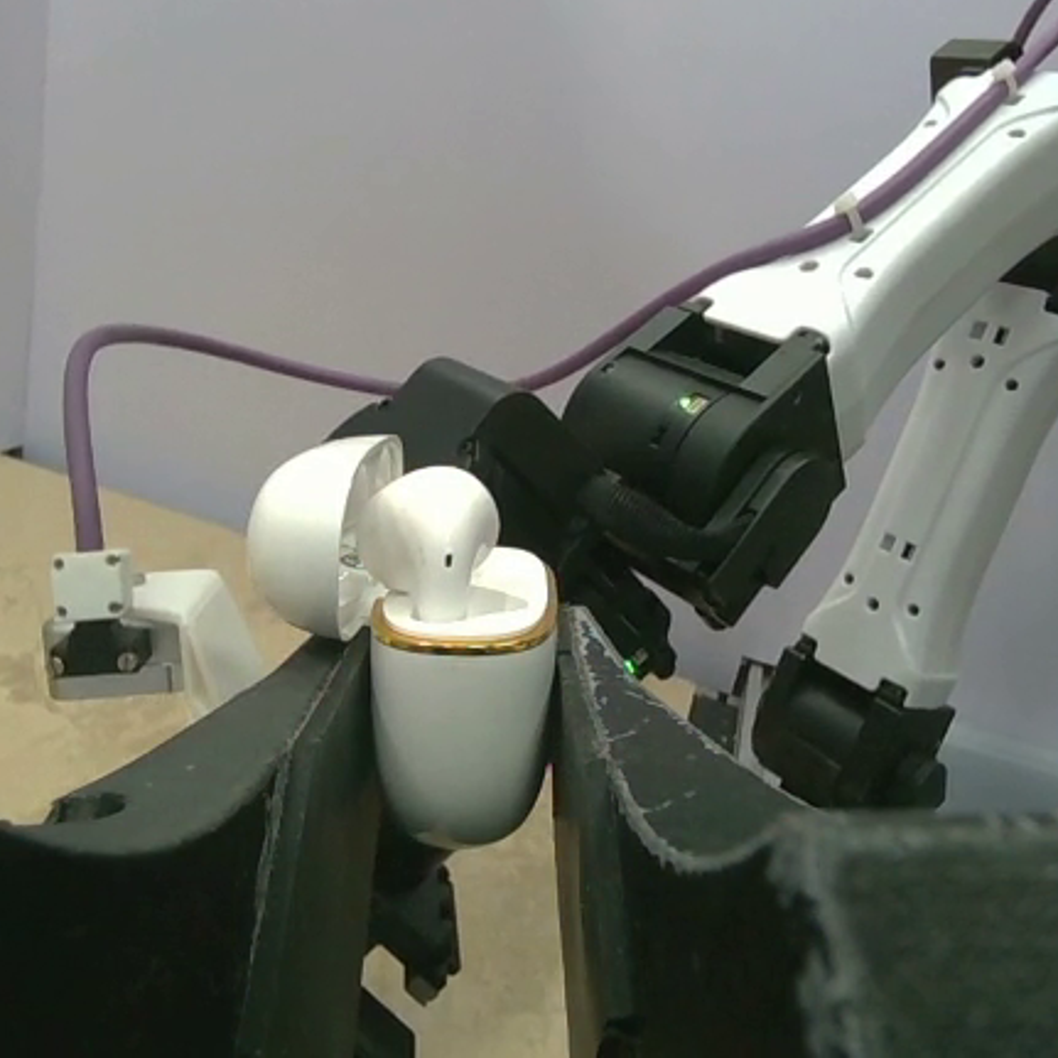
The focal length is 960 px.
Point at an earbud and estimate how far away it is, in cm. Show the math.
Position in the image: (425, 531)
Endpoints: (402, 593), (454, 468)
Span in the image = √((454 - 402)² + (593 - 468)²) = 135 px
Real span ≈ 1.7 cm
Distance from the camera = focal length · real span / span in the image = 960 · 1.7 / 135 = 12.1 cm
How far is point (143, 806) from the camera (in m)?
0.073
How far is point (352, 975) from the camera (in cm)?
10.8
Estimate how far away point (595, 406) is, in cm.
30.7
